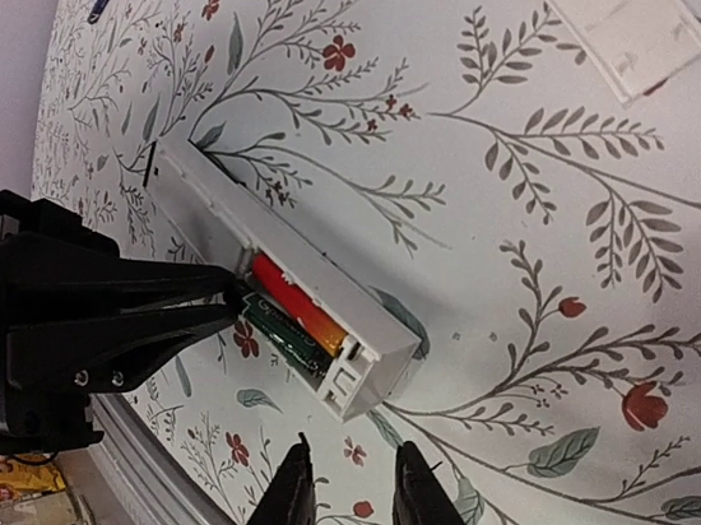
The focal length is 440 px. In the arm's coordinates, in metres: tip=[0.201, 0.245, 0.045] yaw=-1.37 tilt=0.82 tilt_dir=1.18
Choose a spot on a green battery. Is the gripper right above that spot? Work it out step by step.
Green battery: pixel (300, 348)
Spot straight below the gripper: (437, 406)
Offset right in the picture ~ -0.035 m
Offset up in the picture ~ 0.018 m
Picture right, in the arm's axes = (cos(yaw), sin(yaw)) = (cos(-1.37), sin(-1.37)) = (0.199, -0.980)
Picture up, in the arm's axes = (-sin(yaw), cos(yaw)) = (0.980, 0.199)
Move = offset right * picture right + offset up * picture up = -0.035 * (0.199, -0.980) + 0.018 * (0.980, 0.199) = (0.011, 0.038) m
New position = tip + move = (0.201, 0.245) + (0.011, 0.038) = (0.212, 0.283) m
Distance to move = sqrt(0.011**2 + 0.038**2) = 0.040 m
Lined up (within 0.02 m)? 0.040 >= 0.02, so no
